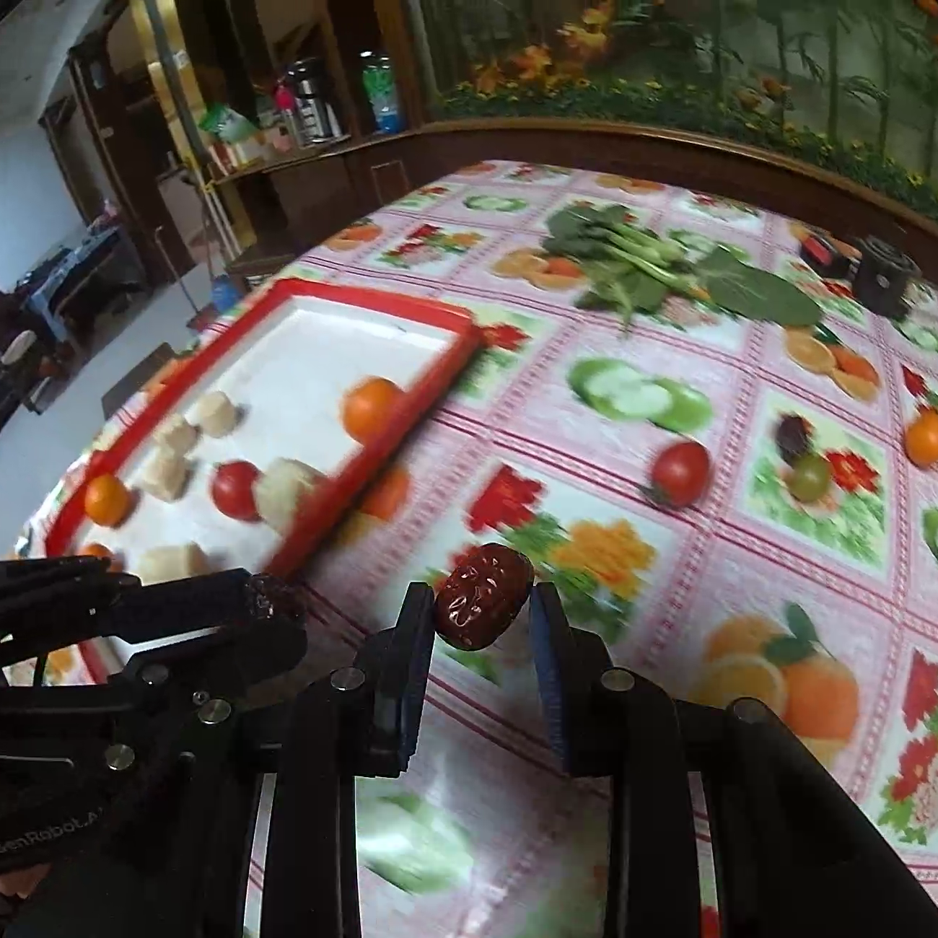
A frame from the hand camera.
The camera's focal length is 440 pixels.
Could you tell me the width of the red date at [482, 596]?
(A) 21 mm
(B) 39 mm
A
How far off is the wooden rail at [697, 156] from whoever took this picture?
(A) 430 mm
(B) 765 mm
B
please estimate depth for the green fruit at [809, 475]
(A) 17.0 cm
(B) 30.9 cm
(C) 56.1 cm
A
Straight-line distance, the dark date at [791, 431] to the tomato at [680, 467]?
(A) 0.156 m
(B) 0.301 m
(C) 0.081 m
C
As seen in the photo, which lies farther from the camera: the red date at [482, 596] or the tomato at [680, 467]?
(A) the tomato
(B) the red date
A
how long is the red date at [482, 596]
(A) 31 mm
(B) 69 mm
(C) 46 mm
A
